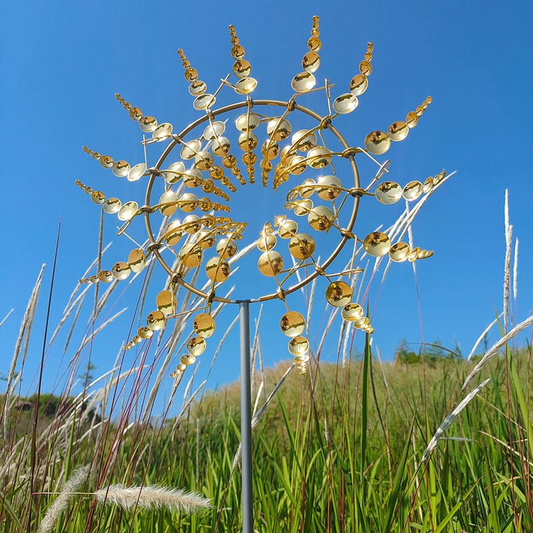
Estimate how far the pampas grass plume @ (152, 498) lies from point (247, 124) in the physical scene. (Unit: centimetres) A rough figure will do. 42 cm
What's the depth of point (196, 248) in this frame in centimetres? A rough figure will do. 73 cm
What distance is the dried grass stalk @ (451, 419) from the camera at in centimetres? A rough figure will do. 77 cm
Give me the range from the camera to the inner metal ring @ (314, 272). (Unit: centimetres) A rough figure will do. 70 cm
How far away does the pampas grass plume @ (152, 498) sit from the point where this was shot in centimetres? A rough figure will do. 70 cm
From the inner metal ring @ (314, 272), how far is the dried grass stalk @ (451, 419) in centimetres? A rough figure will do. 25 cm
